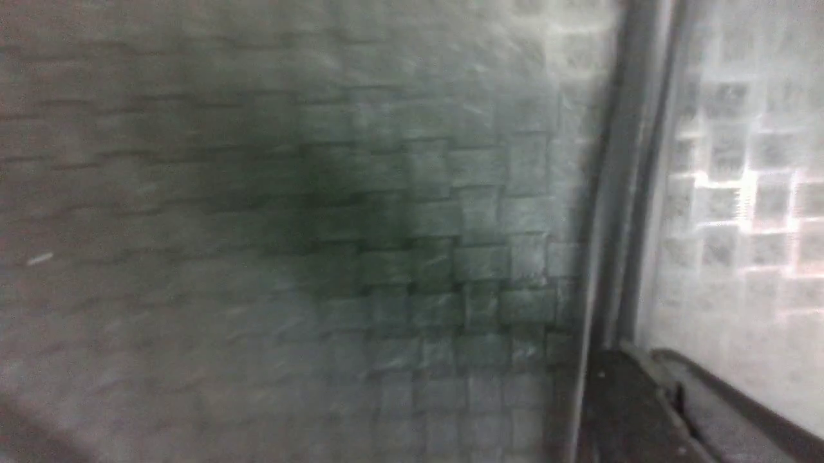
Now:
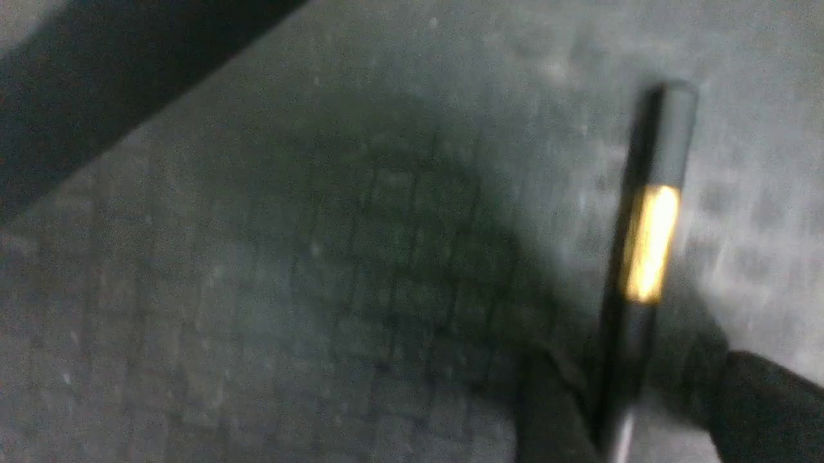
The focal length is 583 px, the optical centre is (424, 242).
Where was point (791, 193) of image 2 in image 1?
out of view
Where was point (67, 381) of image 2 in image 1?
out of view
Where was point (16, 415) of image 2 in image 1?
out of view
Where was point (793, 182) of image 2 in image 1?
out of view
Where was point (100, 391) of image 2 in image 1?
out of view
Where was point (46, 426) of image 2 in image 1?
out of view
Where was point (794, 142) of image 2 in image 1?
out of view
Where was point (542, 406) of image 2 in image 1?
on the gripper
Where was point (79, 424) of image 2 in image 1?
out of view
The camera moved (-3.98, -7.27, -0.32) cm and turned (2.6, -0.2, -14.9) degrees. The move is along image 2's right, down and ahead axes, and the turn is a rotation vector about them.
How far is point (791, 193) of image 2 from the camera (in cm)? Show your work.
Match in image 1: out of view, so can't triangulate
Depth by eye ≈ 11.3 cm
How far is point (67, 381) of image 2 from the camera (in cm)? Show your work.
Match in image 1: out of view, so can't triangulate
Depth by eye ≈ 12.6 cm
